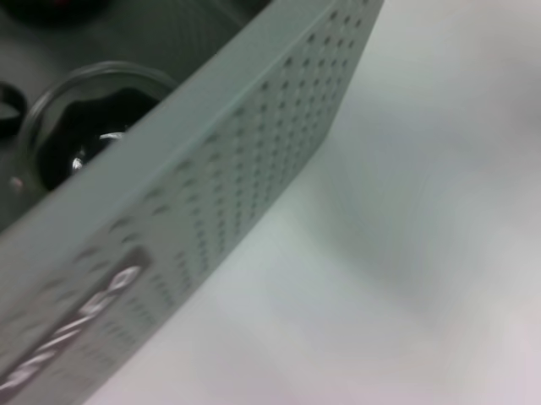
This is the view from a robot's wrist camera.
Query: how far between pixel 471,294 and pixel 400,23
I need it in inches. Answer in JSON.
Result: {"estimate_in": 6.3}
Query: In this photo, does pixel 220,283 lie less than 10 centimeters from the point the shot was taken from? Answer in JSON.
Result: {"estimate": false}
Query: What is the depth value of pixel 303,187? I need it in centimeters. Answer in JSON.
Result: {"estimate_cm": 26.6}
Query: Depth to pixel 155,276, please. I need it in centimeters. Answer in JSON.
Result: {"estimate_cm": 16.2}
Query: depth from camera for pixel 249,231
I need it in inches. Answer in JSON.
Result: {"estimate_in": 10.0}
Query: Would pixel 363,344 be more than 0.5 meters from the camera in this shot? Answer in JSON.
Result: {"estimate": false}
